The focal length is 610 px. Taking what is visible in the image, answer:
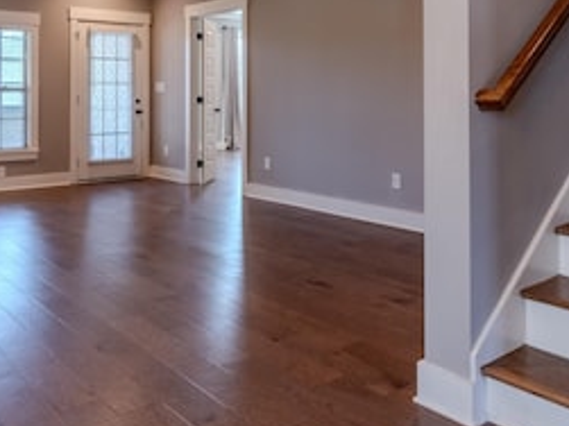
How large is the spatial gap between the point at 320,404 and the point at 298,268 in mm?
1620

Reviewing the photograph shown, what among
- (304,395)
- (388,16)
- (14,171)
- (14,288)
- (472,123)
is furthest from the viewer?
(14,171)

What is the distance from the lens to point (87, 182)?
723 cm

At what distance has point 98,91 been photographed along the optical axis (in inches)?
285

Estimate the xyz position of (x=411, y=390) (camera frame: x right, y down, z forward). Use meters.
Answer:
(0.44, 0.60, 2.28)

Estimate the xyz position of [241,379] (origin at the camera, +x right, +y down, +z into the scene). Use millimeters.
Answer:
(-159, 586, 2374)

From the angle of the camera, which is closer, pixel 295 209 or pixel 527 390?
pixel 527 390

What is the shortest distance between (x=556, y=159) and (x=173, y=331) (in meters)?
1.74

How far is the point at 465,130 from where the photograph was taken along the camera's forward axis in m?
1.90

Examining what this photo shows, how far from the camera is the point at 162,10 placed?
24.0 ft

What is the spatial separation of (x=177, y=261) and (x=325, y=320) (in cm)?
132

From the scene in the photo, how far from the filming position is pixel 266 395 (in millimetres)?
2258

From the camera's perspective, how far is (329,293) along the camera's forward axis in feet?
10.9

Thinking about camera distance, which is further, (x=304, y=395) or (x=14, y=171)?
(x=14, y=171)

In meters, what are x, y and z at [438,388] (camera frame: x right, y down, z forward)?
(0.50, 0.55, 2.12)

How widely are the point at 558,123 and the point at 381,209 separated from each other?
280 cm

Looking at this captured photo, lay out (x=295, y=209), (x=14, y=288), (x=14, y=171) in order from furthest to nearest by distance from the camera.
(x=14, y=171) → (x=295, y=209) → (x=14, y=288)

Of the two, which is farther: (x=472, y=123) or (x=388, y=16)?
(x=388, y=16)

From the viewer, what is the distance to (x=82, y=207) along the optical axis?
5780 mm

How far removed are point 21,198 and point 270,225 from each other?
2.87m

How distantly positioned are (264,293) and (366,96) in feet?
7.63

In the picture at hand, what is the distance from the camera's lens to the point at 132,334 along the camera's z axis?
9.13 ft

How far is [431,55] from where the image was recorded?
196 cm
